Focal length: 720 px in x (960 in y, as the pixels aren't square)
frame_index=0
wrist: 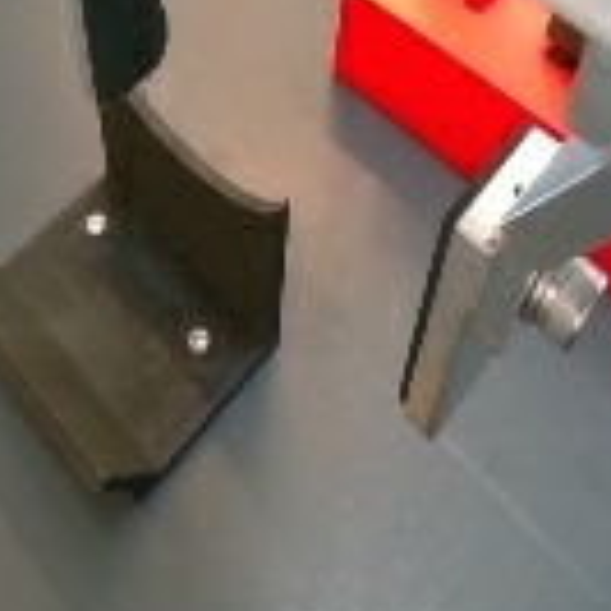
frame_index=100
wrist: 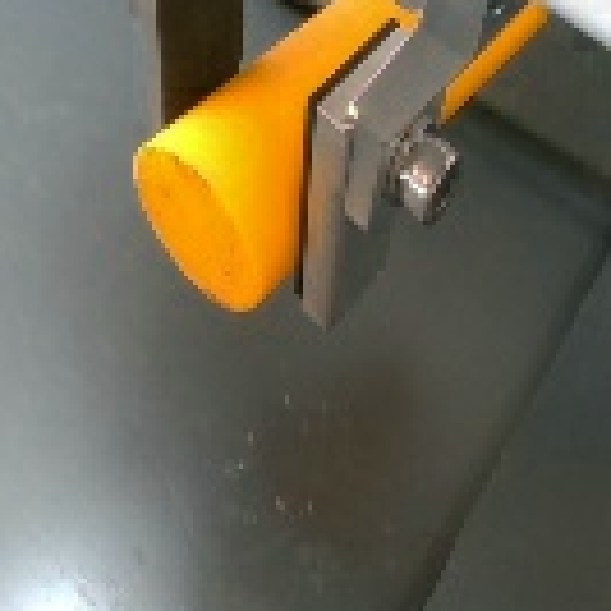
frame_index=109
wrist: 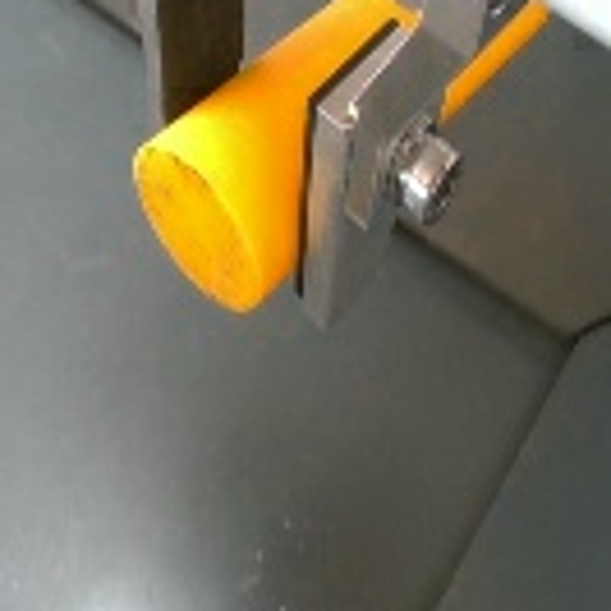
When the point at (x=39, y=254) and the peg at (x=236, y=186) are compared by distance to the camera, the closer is the peg at (x=236, y=186).
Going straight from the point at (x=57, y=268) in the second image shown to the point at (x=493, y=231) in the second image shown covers 138 millimeters.
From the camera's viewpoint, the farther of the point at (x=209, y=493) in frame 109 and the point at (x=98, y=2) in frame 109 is the point at (x=98, y=2) in frame 109.
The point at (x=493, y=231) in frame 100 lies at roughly 237 millimeters from the camera.
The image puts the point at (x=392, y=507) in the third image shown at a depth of 257 millimeters.
